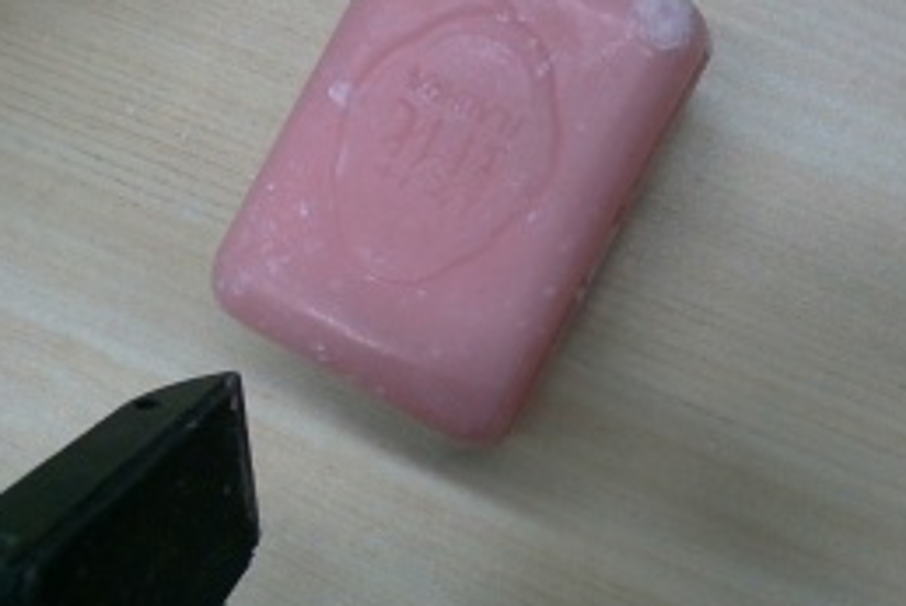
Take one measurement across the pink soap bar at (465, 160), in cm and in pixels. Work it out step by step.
True size ~ 5.1 cm
Opposite edges: (314, 79), (606, 236)
Size in the image = sqrt((606 - 314)**2 + (236 - 79)**2) = 332 px
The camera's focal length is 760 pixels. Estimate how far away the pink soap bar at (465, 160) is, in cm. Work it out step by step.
Distance = focal length * true size / size in the image = 760 * 5.1 / 332 = 11.7 cm
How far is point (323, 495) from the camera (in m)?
0.143
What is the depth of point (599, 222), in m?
0.114
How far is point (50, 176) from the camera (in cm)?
14.9
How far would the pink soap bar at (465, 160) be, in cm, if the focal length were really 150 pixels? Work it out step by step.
Distance = focal length * true size / size in the image = 150 * 5.1 / 332 = 2.3 cm
